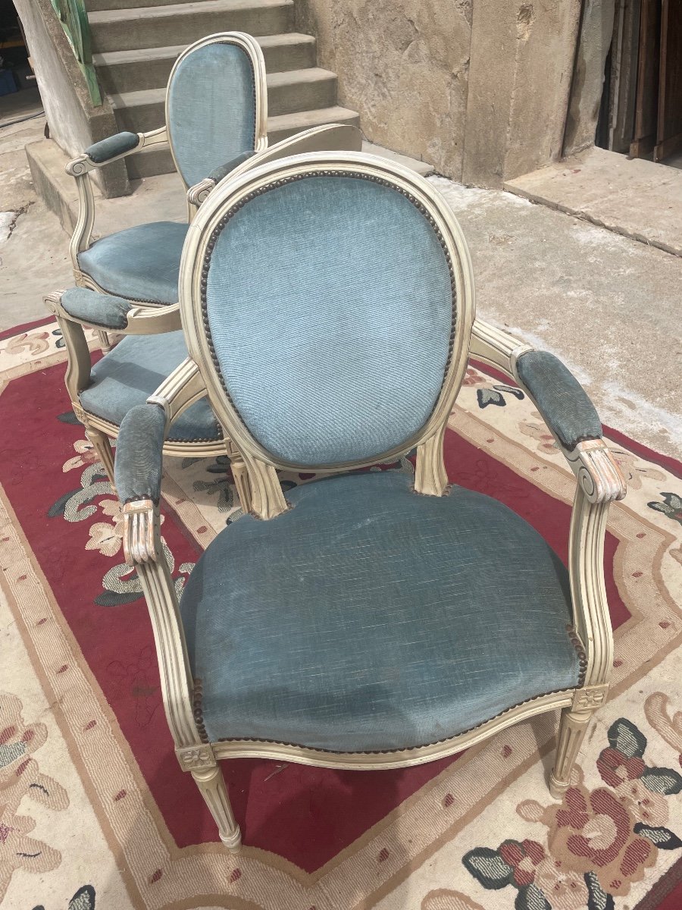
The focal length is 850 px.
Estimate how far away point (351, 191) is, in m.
1.29
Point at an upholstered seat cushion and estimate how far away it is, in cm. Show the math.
Position in the image: (374, 616)
Endpoints: (186, 635), (568, 600)
Apparent size = √((568 − 186)² + (635 − 600)²) = 384 px
Actual size ≈ 55.0 cm
Distance from the camera = focal length × actual size / apparent size = 850 × 55.0 / 384 = 121.7 cm
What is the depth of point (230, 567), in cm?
130.9
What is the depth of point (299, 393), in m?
1.38
